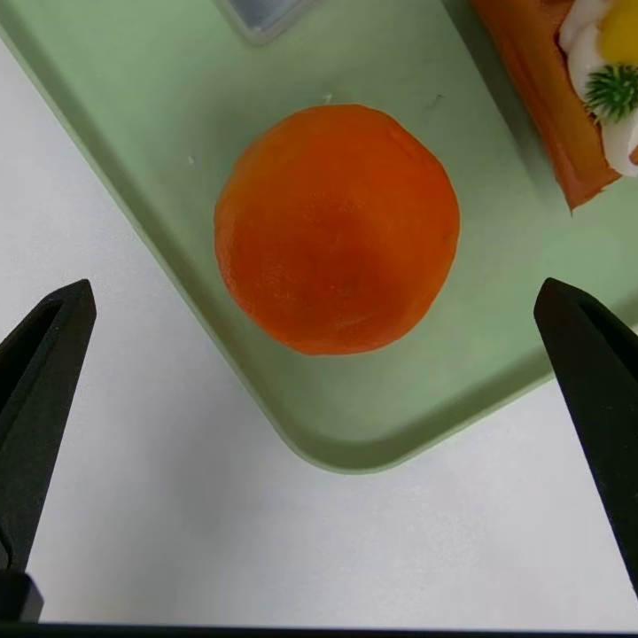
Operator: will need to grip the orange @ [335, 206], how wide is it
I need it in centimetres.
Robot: 6.8
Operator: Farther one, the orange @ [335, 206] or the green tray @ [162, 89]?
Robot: green tray
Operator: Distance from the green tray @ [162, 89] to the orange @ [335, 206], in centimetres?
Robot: 10.0
